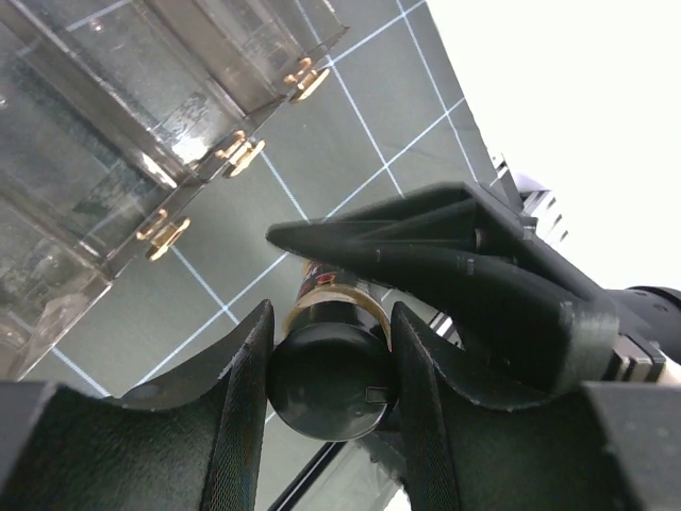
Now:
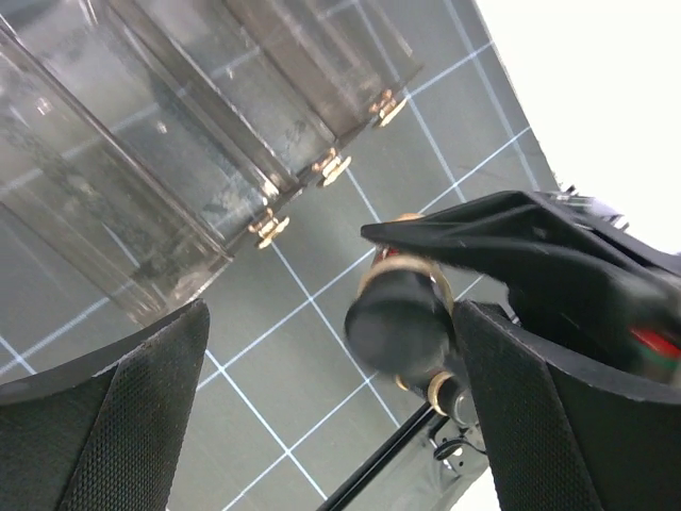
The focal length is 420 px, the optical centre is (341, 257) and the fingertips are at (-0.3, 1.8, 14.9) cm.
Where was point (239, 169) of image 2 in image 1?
[121, 156]
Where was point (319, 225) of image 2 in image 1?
[230, 221]
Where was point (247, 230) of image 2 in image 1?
[134, 237]
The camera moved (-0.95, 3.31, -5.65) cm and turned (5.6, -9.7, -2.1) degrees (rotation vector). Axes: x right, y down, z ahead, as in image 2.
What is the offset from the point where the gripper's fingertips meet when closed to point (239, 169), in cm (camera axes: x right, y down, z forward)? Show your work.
Same point in image 1: (121, 156)
Lens distortion: small
With the camera's turn undone = (121, 156) rotated by (-5.6, 9.7, 2.1) degrees = (211, 198)
Shift in y = 198 - 169 = 29 px
Pixels from centre = 198 - 257 = -59 px
Depth = (focal length · move down - pixels from centre · move ahead) / shift = (420 · 3.31 - (-59) · (-5.65)) / 29 = (1390.2 - 333.35) / 29 = 1056.85 / 29 = 36.4 cm
Right of the camera = (x - centre x) · depth / focal length = (239 - 341) · 36.4 / 420 = -8.8 cm
Down from the camera = (y - centre y) · depth / focal length = (169 - 257) · 36.4 / 420 = -7.6 cm
From the fingertips = (right, down, depth) - fingertips = (-8.8, -7.6, 36.4) - (-0.3, 1.8, 14.9) = (-8.5, -9.4, 21.5) cm
Between the fingers? no
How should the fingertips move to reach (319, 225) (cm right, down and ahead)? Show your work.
Same point in image 1: (230, 221)
Lens distortion: small
With the camera's turn undone = (230, 221) rotated by (-5.6, 9.7, 2.1) degrees = (304, 260)
Shift in y = 260 - 225 = 35 px
Pixels from centre = 260 - 257 = 3 px
Depth = (focal length · move down - pixels from centre · move ahead) / shift = (420 · 3.31 - 3 · (-5.65)) / 35 = (1390.2 - (-16.95)) / 35 = 1407.15 / 35 = 40.2 cm
Right of the camera = (x - centre x) · depth / focal length = (319 - 341) · 40.2 / 420 = -2.1 cm
Down from the camera = (y - centre y) · depth / focal length = (225 - 257) · 40.2 / 420 = -3.1 cm
From the fingertips = (right, down, depth) - fingertips = (-2.1, -3.1, 40.2) - (-0.3, 1.8, 14.9) = (-1.8, -4.9, 25.3) cm
Between the fingers? no
